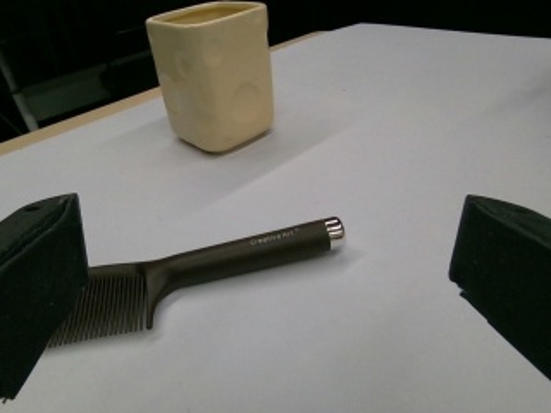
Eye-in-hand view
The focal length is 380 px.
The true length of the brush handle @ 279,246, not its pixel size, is 11.2 cm.
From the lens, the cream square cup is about 27.0 cm away.
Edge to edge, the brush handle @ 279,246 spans 1.7 cm.
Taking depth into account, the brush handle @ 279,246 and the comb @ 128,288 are 8.5 cm apart.
